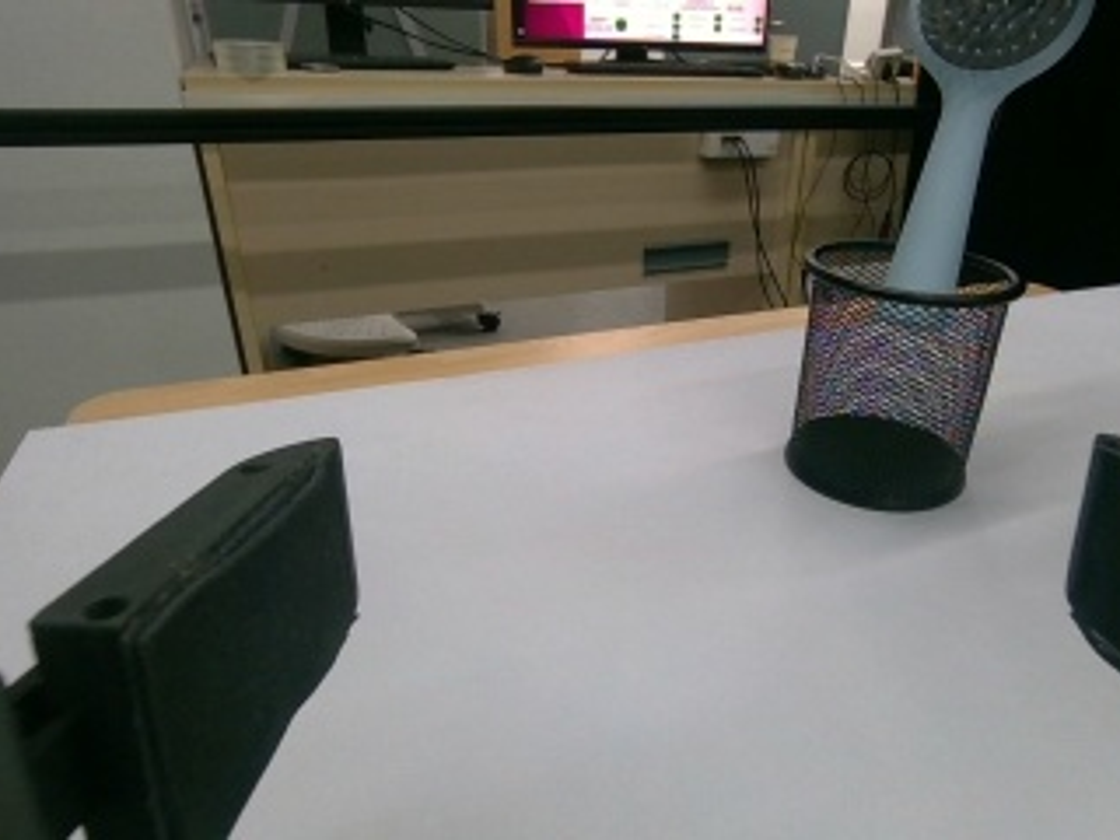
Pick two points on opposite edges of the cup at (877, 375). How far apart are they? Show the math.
Real size ≈ 7.4 cm
Edge pixels: (801, 364), (985, 391)
Apparent size = sqrt((985 - 801)^2 + (391 - 364)^2) = 186 px
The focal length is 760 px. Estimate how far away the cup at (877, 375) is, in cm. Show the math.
Depth = focal length * real size / apparent size = 760 * 7.4 / 186 = 30.2 cm
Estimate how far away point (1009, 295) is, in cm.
29.1
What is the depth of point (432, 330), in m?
2.159
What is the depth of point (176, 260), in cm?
122.7
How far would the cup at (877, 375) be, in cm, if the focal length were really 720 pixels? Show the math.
Depth = focal length * real size / apparent size = 720 * 7.4 / 186 = 28.6 cm
